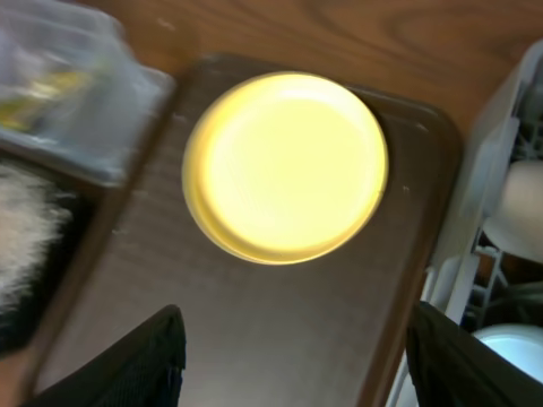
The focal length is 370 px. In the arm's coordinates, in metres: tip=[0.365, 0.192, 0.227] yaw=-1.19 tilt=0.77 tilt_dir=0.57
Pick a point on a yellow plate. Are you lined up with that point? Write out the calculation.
Yellow plate: at (286, 165)
Going straight down, the gripper lands at: (340, 329)
Gap right in the image ≈ -0.045 m
Gap up in the image ≈ 0.149 m
Image right, in the arm's axes = (cos(yaw), sin(yaw)) = (cos(-1.19), sin(-1.19)) = (0.372, -0.928)
Image up, in the arm's axes = (-sin(yaw), cos(yaw)) = (0.928, 0.372)
Move = gap right × image right + gap up × image up = -0.045 × (0.372, -0.928) + 0.149 × (0.928, 0.372) = (0.122, 0.097) m
Target = tip + move = (0.365, 0.192) + (0.122, 0.097) = (0.487, 0.289) m
Distance to move = √(0.122² + 0.097²) = 0.156 m
Lined up (within 0.02 m)? 0.156 ≥ 0.02, so no
